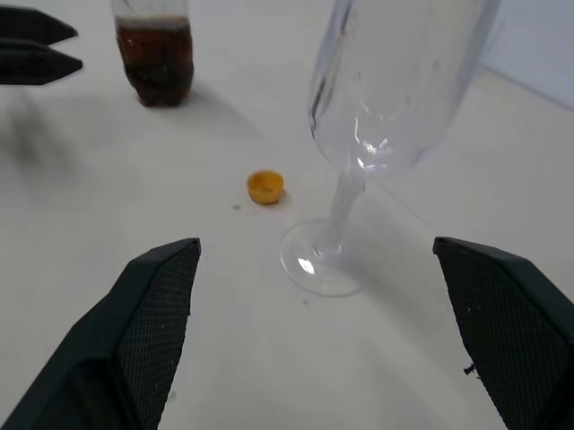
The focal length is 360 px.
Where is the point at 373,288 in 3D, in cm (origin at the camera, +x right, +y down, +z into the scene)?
(6.0, 5.0, 24.2)

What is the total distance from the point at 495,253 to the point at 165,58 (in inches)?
12.65

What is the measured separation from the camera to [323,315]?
0.223m

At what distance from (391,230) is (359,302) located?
7.7 centimetres

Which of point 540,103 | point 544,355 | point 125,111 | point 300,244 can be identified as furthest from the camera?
point 540,103

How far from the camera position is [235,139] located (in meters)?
0.345

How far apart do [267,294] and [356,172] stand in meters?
0.105

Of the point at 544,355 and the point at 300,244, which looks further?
the point at 300,244

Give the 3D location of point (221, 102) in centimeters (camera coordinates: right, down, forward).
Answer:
(-7.3, -12.8, 38.7)

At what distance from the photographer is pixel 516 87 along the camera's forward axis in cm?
54.2

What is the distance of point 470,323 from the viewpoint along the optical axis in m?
0.084

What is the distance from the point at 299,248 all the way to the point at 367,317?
0.224 feet

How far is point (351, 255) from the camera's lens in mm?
261

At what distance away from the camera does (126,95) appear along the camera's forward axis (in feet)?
1.223

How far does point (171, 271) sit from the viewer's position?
0.263 feet

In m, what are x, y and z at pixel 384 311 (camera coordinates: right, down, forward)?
(0.064, 0.062, 0.230)

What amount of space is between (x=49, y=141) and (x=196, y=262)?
29.0 centimetres

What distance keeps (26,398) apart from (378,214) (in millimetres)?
271

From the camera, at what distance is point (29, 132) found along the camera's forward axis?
1.025 feet

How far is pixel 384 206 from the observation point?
11.96 inches

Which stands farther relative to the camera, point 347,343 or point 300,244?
point 300,244

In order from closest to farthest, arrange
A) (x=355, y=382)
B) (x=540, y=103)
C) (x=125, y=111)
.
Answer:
(x=355, y=382)
(x=125, y=111)
(x=540, y=103)

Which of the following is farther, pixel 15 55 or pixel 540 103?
pixel 540 103
